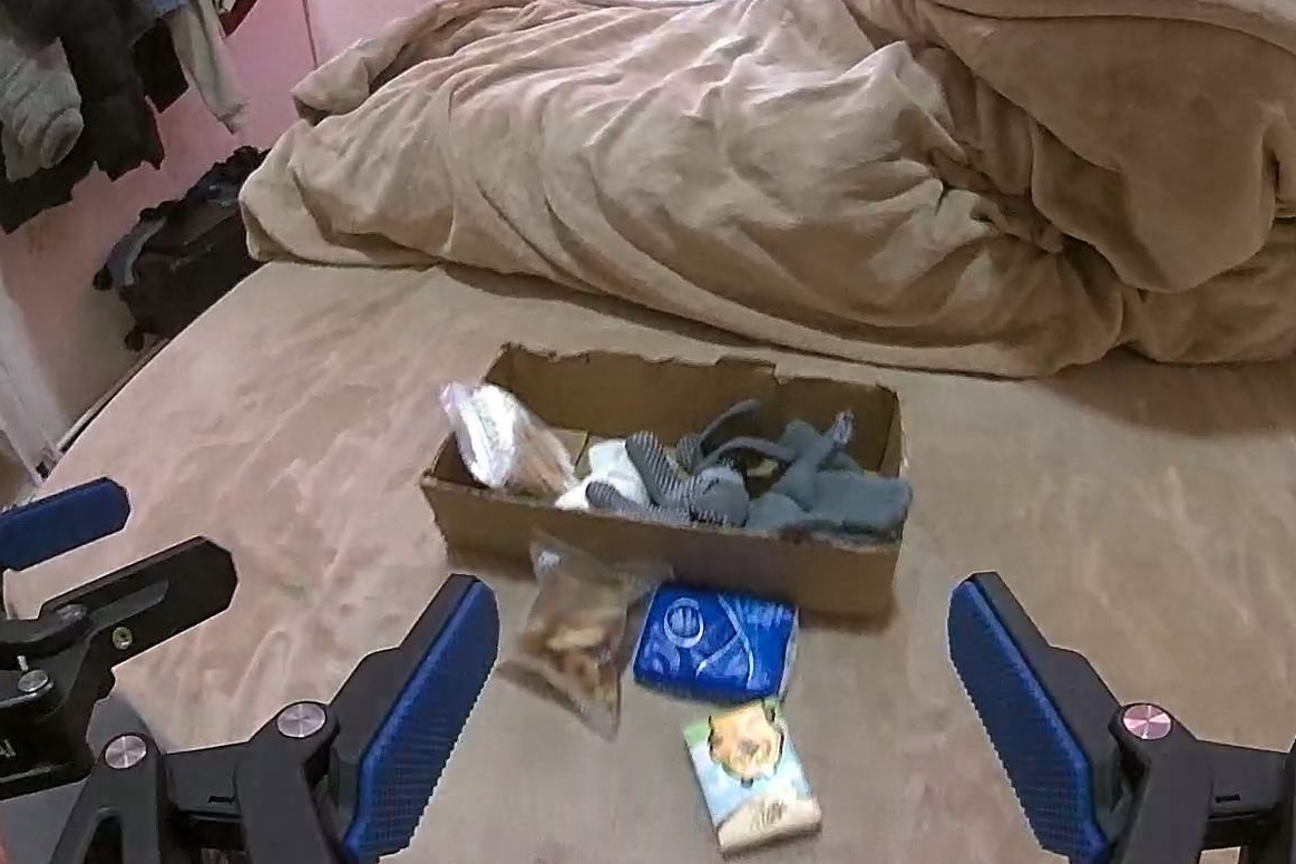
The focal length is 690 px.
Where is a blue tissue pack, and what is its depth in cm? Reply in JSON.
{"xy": [718, 647], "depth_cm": 32.1}
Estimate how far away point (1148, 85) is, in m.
0.331
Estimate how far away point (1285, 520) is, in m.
0.375
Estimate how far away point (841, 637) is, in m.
0.344
